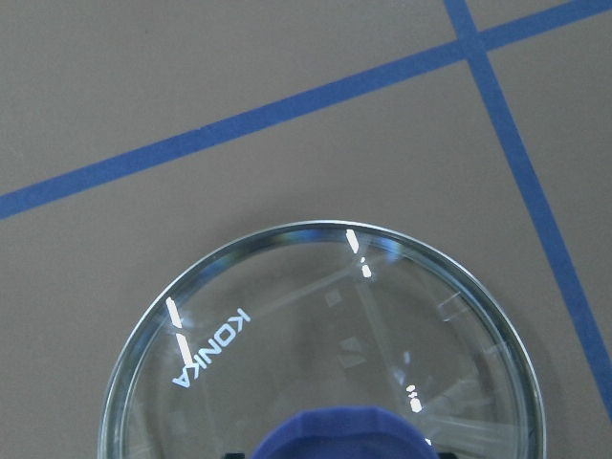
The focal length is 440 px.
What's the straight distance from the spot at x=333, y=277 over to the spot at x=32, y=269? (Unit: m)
0.132
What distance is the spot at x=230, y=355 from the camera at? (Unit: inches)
7.5
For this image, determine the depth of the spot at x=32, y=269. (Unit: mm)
194
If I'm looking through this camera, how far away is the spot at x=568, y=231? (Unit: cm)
20.3
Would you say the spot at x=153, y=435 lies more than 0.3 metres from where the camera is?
No
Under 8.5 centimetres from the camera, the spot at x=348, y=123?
No
